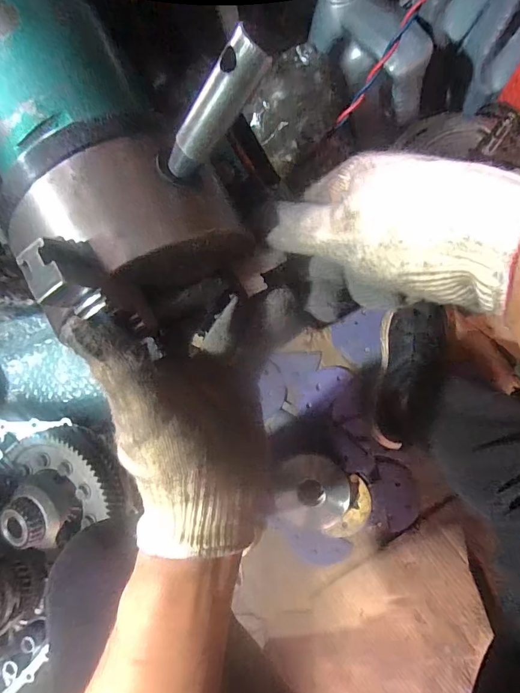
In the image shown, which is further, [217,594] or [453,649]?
[453,649]

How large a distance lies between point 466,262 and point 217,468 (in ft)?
0.513

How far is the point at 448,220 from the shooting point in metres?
0.185

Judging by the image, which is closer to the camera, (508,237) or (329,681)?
(508,237)

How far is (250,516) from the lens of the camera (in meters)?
0.241

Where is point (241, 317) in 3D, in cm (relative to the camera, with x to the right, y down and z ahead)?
(-1.2, -1.9, 27.8)

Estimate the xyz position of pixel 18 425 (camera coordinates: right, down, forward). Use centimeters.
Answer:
(-40.3, 13.2, 70.6)

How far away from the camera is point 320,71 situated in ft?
1.878

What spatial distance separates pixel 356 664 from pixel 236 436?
2.202 ft

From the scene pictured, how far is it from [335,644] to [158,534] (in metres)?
0.661

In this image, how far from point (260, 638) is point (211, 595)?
2.124 ft

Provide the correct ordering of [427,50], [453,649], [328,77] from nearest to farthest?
[427,50] < [328,77] < [453,649]

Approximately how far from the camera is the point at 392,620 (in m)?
0.686

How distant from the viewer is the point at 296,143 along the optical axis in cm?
58.5

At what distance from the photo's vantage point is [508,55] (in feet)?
1.928

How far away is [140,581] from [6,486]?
1.765ft

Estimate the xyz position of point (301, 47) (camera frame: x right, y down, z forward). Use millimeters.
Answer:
(58, -423, 599)

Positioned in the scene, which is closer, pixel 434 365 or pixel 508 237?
pixel 508 237

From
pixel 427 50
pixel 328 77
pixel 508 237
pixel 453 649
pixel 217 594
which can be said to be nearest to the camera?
pixel 508 237

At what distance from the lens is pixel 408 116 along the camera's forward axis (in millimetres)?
545

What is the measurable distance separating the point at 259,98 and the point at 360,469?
601 mm

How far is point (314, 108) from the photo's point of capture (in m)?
0.572

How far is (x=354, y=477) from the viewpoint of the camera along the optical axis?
0.723 metres
